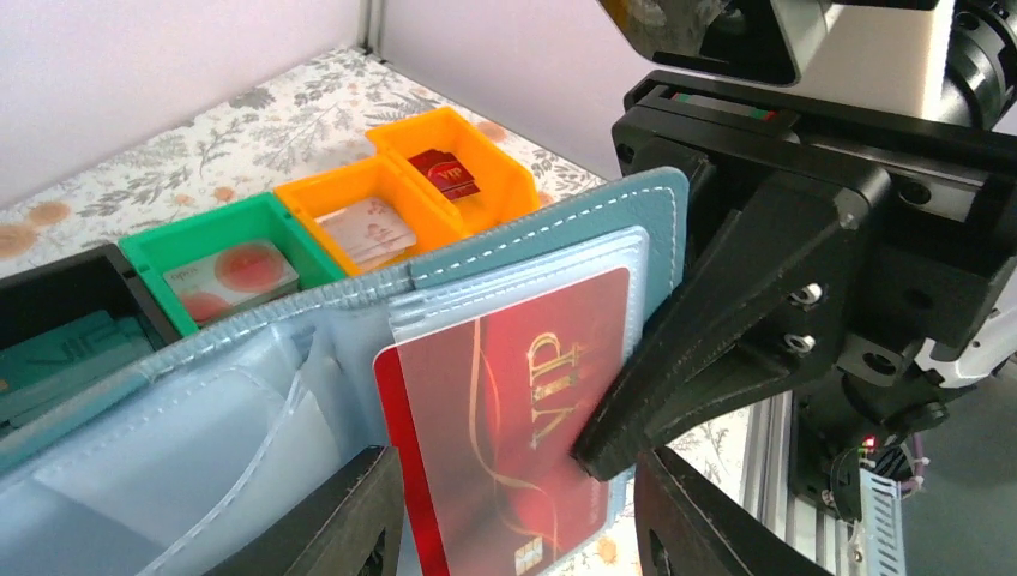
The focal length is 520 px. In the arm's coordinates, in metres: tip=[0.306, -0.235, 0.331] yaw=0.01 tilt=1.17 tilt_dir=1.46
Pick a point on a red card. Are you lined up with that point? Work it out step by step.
Red card: at (492, 387)
Going straight down, the gripper lands at: (495, 509)
Offset right in the image ≈ -0.008 m
Offset up in the image ≈ 0.013 m
Image right, in the arm's axes = (cos(yaw), sin(yaw)) = (cos(0.01), sin(0.01)) = (1.000, 0.010)
Image up, in the arm's axes = (-sin(yaw), cos(yaw)) = (-0.010, 1.000)
Move = offset right × image right + offset up × image up = -0.008 × (1.000, 0.010) + 0.013 × (-0.010, 1.000) = (-0.008, 0.013) m
Target = tip + move = (0.306, -0.235) + (-0.008, 0.013) = (0.298, -0.222) m
Distance to move = √((-0.008)² + 0.013²) = 0.015 m
Lined up (within 0.02 m)? 0.015 < 0.02, so yes
